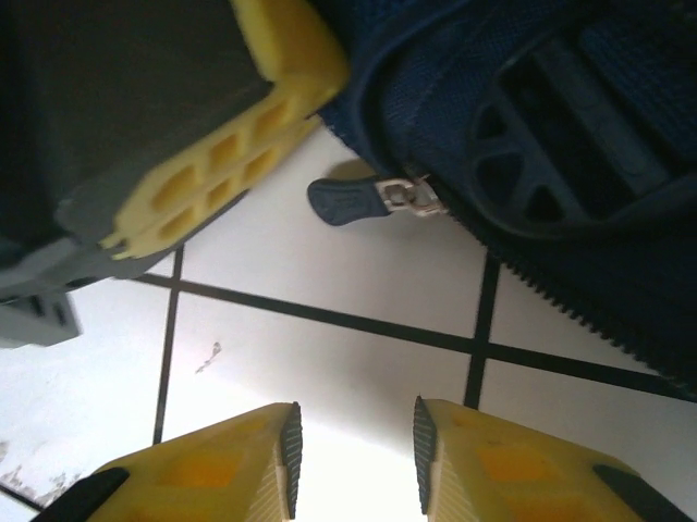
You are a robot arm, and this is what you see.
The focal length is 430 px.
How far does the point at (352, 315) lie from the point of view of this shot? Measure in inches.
about 4.7 in
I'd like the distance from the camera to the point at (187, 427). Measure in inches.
about 5.6 in
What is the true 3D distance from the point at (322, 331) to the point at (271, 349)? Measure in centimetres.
about 1.8 cm
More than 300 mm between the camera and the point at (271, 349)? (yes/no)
no
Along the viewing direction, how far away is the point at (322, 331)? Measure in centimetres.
about 12.4 cm
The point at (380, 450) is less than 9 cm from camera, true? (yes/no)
no
